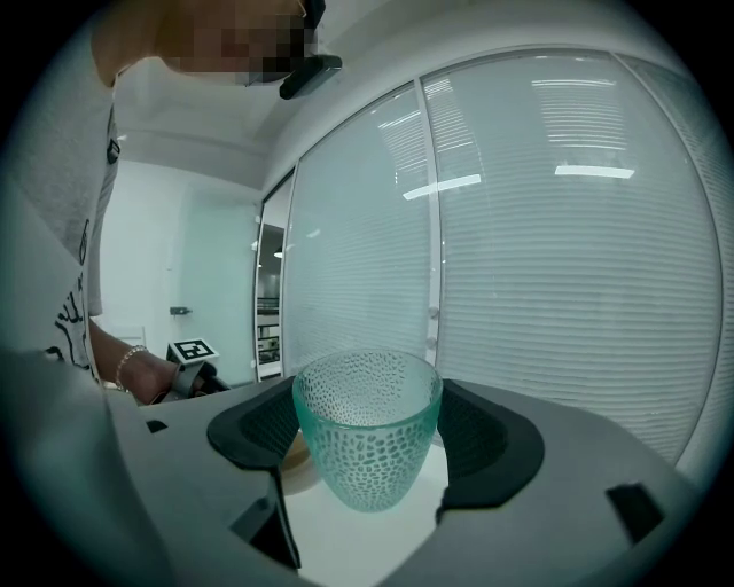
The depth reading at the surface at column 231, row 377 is 1.551 m.
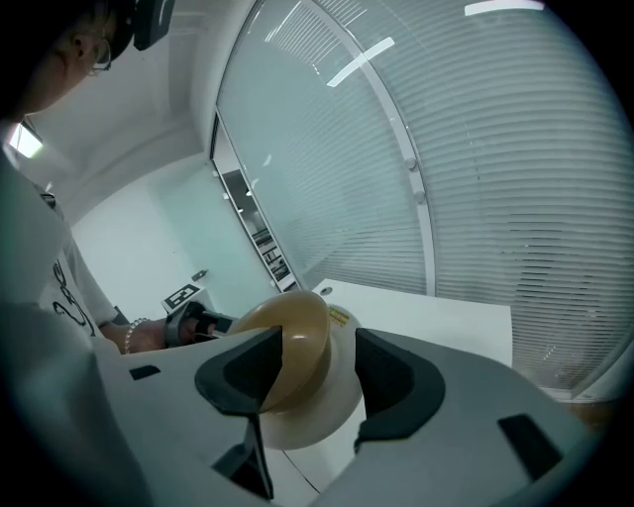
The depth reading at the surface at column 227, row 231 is 1.765 m.
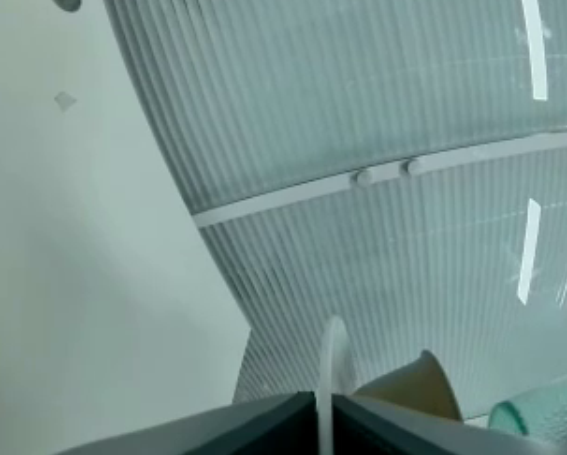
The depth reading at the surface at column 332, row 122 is 0.514 m.
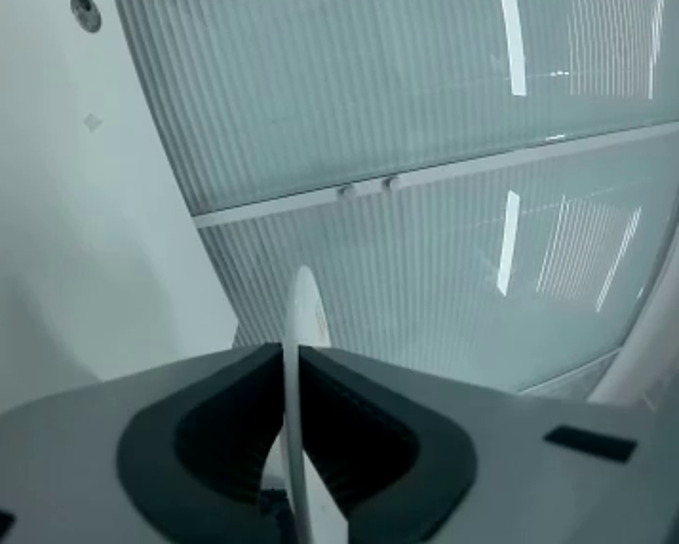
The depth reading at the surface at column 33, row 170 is 0.177 m.
